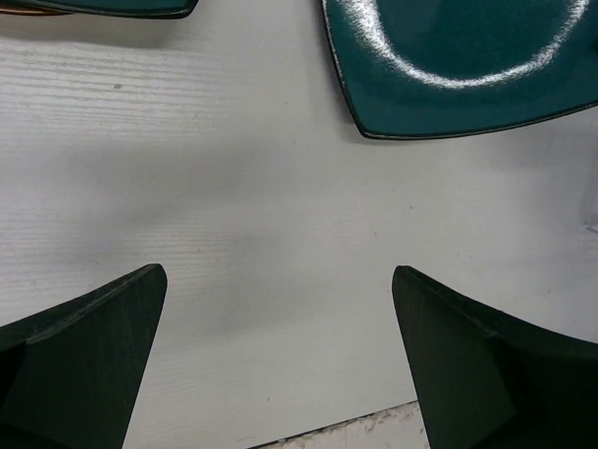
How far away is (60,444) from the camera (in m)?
0.083

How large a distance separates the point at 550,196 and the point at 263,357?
32.6cm

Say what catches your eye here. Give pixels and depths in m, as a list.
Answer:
- squarish plate (466, 54): 0.262 m

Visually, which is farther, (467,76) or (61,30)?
(467,76)

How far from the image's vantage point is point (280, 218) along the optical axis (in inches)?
10.69

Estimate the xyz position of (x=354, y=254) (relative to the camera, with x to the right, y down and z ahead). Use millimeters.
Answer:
(44, 23, 305)

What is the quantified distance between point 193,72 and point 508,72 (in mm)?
209

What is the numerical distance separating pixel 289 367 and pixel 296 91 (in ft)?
0.678

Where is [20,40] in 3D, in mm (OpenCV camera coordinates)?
(-140, -92, 190)

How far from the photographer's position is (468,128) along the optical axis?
0.275 meters

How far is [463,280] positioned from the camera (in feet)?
1.195

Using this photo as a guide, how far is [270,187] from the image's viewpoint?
0.264 m

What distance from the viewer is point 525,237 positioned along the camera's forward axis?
389 mm

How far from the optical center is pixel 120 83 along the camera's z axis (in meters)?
0.213

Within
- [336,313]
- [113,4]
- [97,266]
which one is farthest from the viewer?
[336,313]

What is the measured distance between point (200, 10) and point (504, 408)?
23.8 cm

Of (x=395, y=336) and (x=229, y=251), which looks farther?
(x=395, y=336)

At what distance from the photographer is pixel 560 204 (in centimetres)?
40.2
